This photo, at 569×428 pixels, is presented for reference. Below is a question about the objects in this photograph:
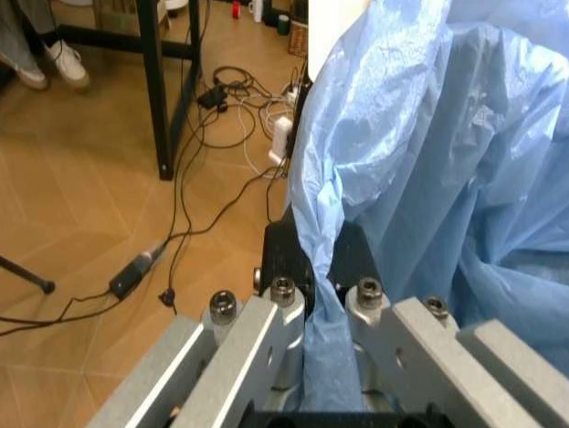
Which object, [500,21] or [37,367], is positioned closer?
[500,21]

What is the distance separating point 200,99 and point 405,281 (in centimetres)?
165.0

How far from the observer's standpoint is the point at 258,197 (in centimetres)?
133.5

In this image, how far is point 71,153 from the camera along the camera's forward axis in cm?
131.7

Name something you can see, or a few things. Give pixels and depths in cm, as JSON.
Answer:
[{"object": "crinkled light-blue bag", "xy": [450, 159], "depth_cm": 14.6}]

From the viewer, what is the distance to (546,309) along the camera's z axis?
0.146 metres

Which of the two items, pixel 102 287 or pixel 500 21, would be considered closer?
pixel 500 21

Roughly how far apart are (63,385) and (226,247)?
584 mm

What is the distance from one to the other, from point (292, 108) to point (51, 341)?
1.380 m

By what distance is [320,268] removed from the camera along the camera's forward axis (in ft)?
0.329

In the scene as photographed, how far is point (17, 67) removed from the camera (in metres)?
1.423

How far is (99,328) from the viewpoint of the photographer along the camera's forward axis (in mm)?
926

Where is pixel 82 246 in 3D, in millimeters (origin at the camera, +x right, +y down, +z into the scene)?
(-738, 89, 1073)

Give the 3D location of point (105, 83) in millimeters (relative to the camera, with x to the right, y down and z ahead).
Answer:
(-994, -542, 1631)

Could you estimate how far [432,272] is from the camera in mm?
168

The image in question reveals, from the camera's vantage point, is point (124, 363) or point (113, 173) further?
point (113, 173)

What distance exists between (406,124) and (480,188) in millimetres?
61

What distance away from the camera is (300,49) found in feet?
7.004
